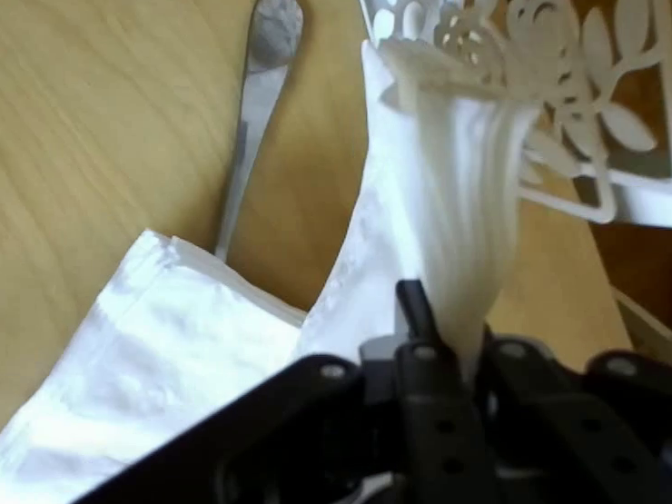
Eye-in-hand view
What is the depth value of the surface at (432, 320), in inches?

Somewhere near 5.7 in.

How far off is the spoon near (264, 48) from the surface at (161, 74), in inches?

Estimated: 1.9 in.

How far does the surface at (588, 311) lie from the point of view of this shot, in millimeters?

Depth: 390 mm.

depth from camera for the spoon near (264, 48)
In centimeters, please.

The camera is 30.1 cm from the spoon near (264, 48).

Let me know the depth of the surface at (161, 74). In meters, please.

Looks like 0.295 m.

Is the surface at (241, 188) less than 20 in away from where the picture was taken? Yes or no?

Yes.

